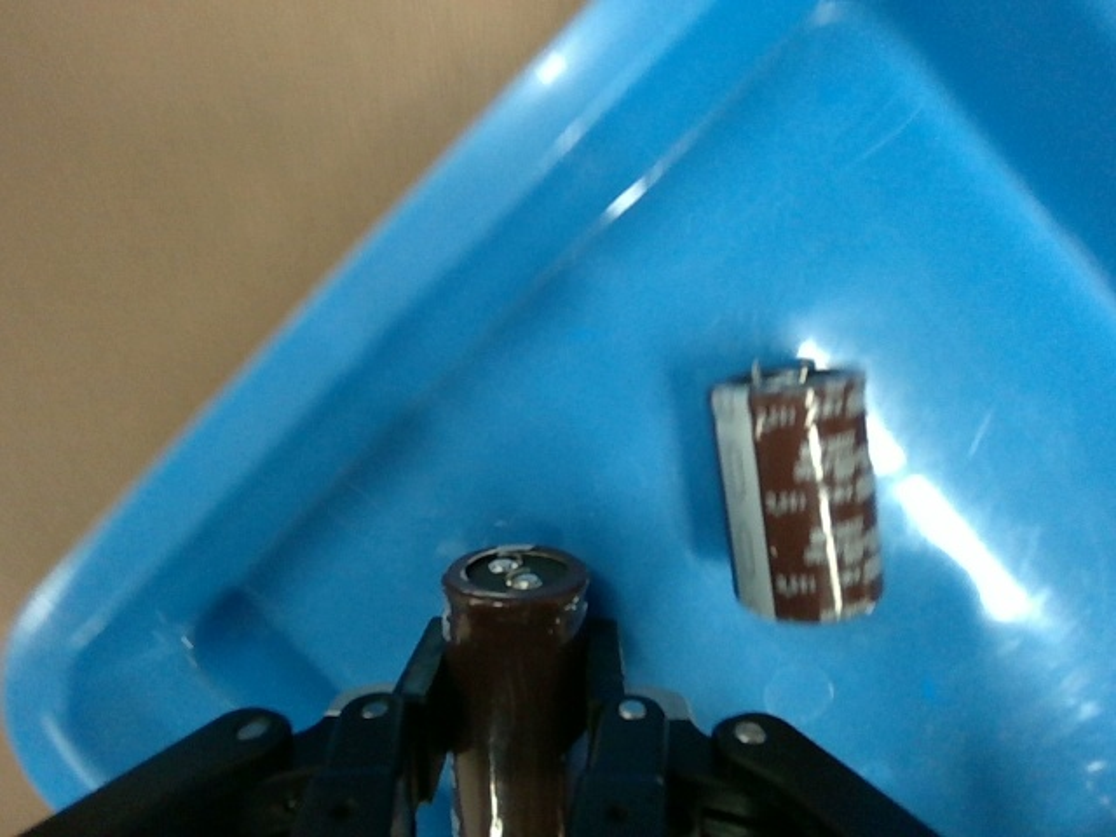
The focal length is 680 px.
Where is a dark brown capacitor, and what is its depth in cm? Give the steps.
Pixel: (513, 597)
Edges: (457, 691), (581, 691)
Span in the image = 581 - 457 = 124 px
Physical span ≈ 2.4 cm
Distance from the camera = focal length * physical span / span in the image = 680 * 2.4 / 124 = 13.2 cm
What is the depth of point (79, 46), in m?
0.145
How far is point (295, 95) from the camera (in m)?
0.145
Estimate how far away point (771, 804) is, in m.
0.097
